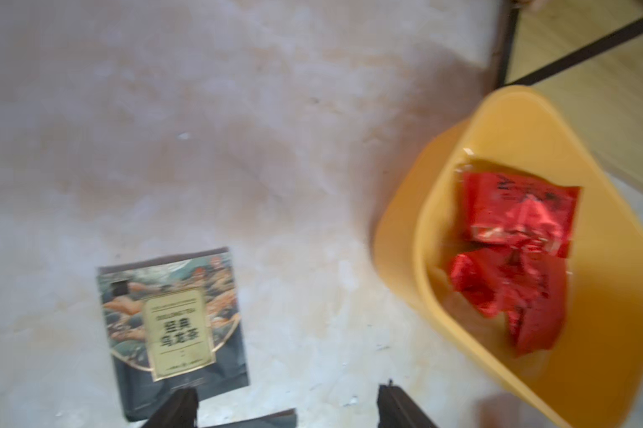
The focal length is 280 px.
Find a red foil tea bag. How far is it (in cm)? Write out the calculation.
Pixel: (521, 210)
Edges: (464, 202), (572, 221)
Span in the image = √((572 - 464)² + (221 - 202)²) = 110 px
True span ≈ 8.9 cm
Distance from the camera = focal length · true span / span in the image = 280 · 8.9 / 110 = 22.7 cm
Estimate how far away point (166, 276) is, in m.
0.184
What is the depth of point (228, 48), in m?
0.195
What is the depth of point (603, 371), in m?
0.242
